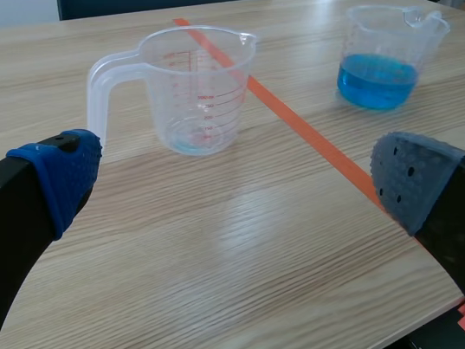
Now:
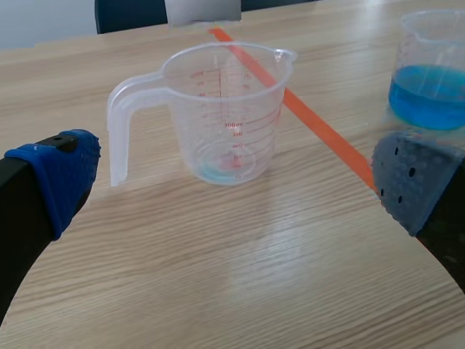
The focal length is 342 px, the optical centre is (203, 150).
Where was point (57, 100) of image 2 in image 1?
[25, 82]
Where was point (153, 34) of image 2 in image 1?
[118, 22]
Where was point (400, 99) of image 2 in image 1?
[347, 83]
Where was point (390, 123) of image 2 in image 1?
[339, 104]
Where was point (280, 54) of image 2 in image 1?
[244, 36]
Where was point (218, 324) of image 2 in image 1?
[197, 269]
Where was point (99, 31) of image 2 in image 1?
[61, 18]
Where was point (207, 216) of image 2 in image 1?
[181, 183]
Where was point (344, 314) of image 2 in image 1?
[303, 255]
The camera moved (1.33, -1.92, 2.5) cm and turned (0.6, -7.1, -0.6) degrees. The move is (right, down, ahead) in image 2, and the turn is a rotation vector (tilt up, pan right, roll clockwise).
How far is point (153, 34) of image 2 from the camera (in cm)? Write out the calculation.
In image 1: (118, 22)
Lens distortion: small
Without the rotation = (118, 22) rotated by (-0.6, 7.1, 0.6) degrees = (163, 28)
Disparity in x = 163 - 153 = 10 px
Pixels from centre = 163 - 203 = -40 px
Depth = (focal length * move right - pixels from centre * move ahead) / disparity = (342 * 1.33 - (-40) * 2.5) / 10 = (454.86 - (-100)) / 10 = 554.86 / 10 = 55.5 cm
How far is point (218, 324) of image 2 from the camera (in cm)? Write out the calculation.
In image 1: (197, 269)
Lens distortion: small
Without the rotation = (197, 269) rotated by (-0.6, 7.1, 0.6) degrees = (238, 274)
Disparity in y = 274 - 324 = -50 px
Pixels from centre = 274 - 150 = 124 px
Depth = (focal length * move down - pixels from centre * move ahead) / disparity = (342 * (-1.92) - 124 * 2.5) / (-50) = (-656.64 - 310) / (-50) = -966.64 / (-50) = 19.3 cm
